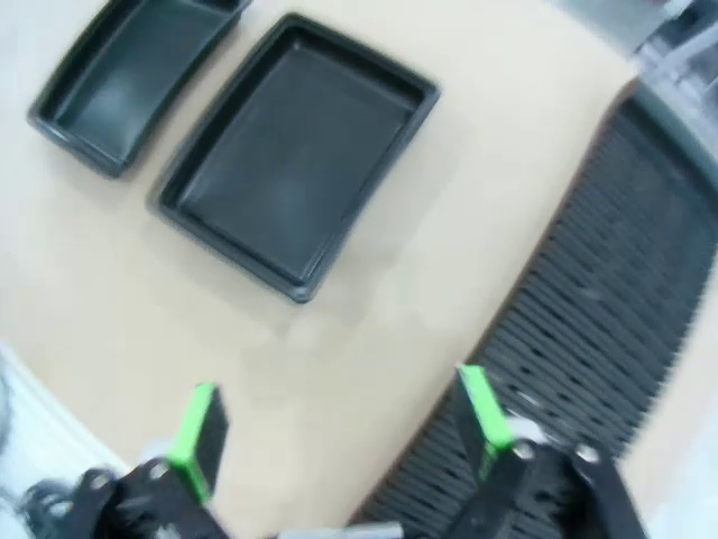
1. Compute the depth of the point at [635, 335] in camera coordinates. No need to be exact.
About 0.28 metres
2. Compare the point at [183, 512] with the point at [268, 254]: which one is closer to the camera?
The point at [183, 512]
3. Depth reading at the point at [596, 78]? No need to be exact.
About 0.31 metres
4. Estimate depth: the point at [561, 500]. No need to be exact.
About 0.09 metres
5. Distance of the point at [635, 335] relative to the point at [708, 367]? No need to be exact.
About 0.15 metres
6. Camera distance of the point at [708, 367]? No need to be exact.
About 0.31 metres
